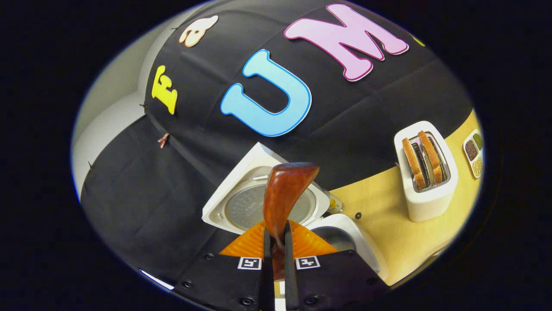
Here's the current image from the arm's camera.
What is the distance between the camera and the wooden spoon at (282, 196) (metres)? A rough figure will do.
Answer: 0.09 metres
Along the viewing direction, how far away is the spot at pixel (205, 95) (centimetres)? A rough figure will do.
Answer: 50 centimetres
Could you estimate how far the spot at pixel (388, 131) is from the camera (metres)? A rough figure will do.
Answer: 0.36 metres
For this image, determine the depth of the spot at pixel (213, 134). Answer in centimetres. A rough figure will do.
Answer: 65 centimetres
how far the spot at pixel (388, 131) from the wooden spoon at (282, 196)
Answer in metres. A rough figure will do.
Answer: 0.48 metres
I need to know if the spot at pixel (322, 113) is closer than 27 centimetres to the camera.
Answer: No
